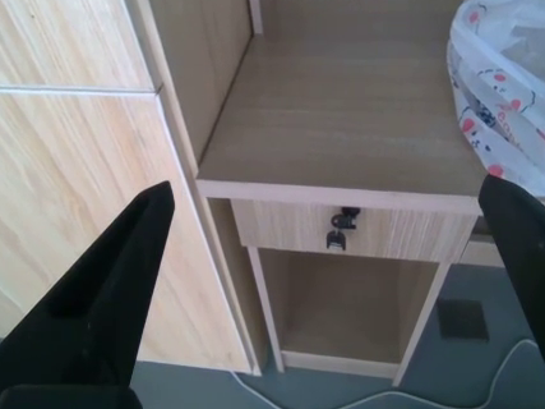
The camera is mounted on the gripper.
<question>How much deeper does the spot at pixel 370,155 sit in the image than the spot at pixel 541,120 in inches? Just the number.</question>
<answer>4.2</answer>
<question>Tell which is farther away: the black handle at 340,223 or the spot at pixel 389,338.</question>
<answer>spot at pixel 389,338</answer>
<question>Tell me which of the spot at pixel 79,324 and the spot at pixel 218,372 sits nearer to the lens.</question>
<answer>spot at pixel 79,324</answer>
